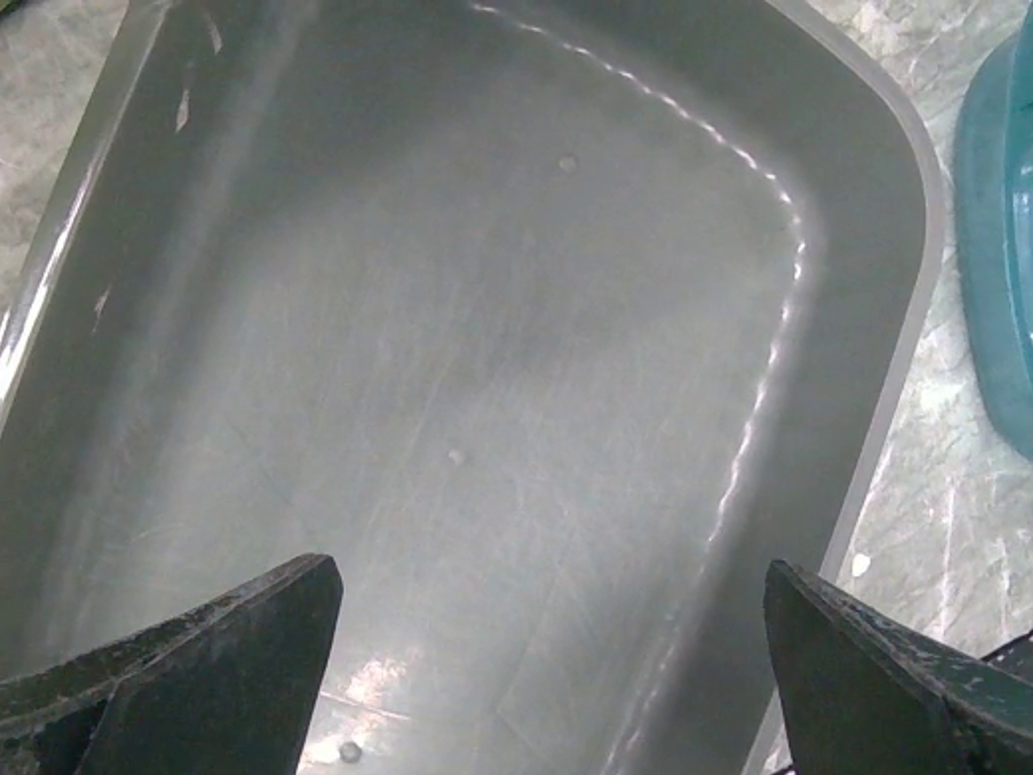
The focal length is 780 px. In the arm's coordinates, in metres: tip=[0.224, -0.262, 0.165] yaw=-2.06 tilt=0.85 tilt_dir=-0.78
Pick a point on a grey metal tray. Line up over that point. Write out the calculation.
Grey metal tray: at (505, 338)
Where the gripper would land: (466, 505)
Gap right in the image ≈ 0.015 m
Gap up in the image ≈ 0.063 m
Image right, in the arm's axes = (cos(yaw), sin(yaw)) = (cos(-2.06), sin(-2.06)) = (-0.470, -0.883)
Image up, in the arm's axes = (-sin(yaw), cos(yaw)) = (0.883, -0.470)
Move = gap right * image right + gap up * image up = 0.015 * (-0.470, -0.883) + 0.063 * (0.883, -0.470) = (0.049, -0.043) m
Target = tip + move = (0.224, -0.262) + (0.049, -0.043) = (0.273, -0.305) m
Length of the move = sqrt(0.049^2 + (-0.043)^2) = 0.065 m
Lined up already (within 0.02 m)? 0.065 >= 0.02, so no
